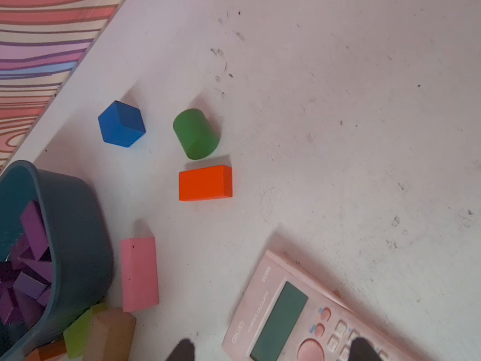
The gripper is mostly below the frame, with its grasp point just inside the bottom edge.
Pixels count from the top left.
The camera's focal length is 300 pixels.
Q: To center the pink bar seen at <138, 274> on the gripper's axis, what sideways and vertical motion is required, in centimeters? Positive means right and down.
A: (-12.4, 10.6)
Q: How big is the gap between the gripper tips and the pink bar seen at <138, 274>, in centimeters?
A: 22.3
